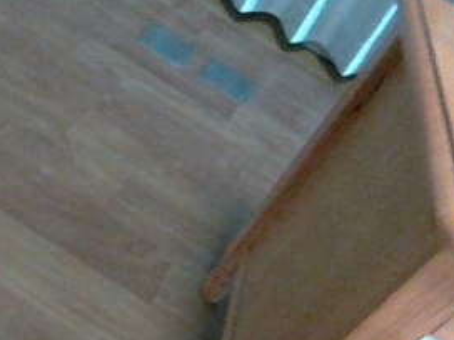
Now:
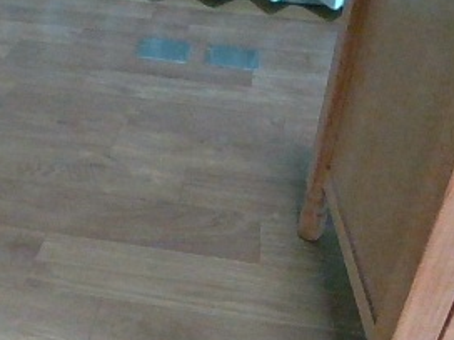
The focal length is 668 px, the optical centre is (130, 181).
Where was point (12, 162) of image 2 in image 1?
out of view
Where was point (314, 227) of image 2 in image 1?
[215, 292]
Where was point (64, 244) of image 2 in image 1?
out of view
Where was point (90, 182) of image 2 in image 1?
[33, 155]
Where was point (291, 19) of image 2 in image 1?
[299, 65]
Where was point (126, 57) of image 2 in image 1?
[127, 38]
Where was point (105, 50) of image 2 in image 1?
[111, 22]
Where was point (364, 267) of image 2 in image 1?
out of view
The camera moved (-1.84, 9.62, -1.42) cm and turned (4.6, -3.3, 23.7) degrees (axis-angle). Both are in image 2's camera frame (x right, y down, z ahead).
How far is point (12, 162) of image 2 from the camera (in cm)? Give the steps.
In image 1: out of view, so can't triangulate
Estimated depth ≈ 116.1 cm
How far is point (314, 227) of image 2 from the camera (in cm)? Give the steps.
In image 1: (215, 292)
Lens distortion: small
Without the rotation = (215, 292) rotated by (-4.6, 3.3, -23.7) degrees = (305, 295)
Disparity in y = 295 - 227 = 68 px
Pixels from centre = 295 - 181 = 114 px
Depth = (focal length · move down - pixels from centre · move ahead) / disparity = (668 · 9.62 - 114 · (-1.42)) / 68 = (6426.16 - (-161.88)) / 68 = 6588.04 / 68 = 96.9 cm
